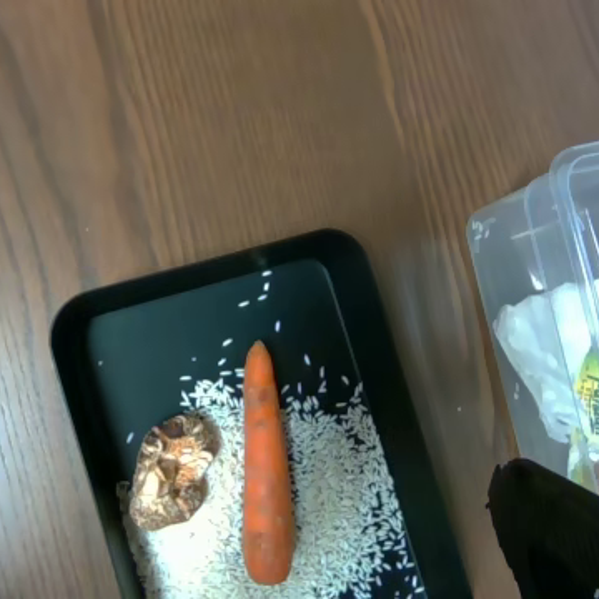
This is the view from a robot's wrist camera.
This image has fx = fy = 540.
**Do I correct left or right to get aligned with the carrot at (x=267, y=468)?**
Right.

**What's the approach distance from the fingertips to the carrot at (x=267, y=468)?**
Approx. 6.5 inches.

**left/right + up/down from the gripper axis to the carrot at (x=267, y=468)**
0.7 inches to the right and 6.0 inches down.

